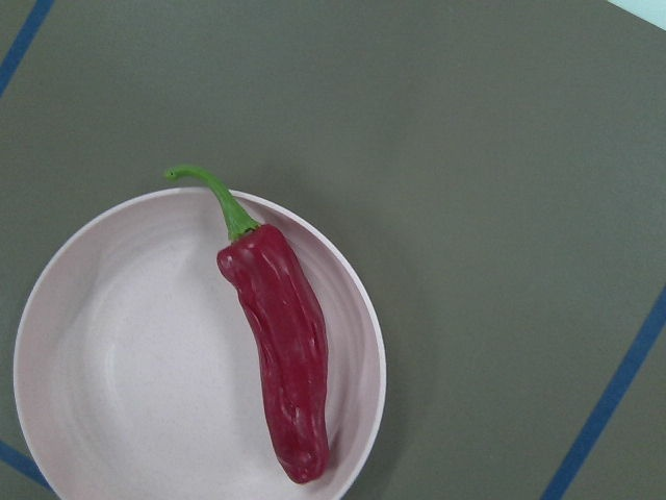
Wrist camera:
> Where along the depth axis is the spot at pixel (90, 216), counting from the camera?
28.7 cm
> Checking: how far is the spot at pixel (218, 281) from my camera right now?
27.4 cm
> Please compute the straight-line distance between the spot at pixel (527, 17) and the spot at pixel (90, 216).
27.6 cm
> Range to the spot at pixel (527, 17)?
26.8 cm
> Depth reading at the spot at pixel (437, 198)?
27.1 cm
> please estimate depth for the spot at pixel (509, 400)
26.8 cm
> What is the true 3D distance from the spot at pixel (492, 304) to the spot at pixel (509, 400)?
5.4 cm
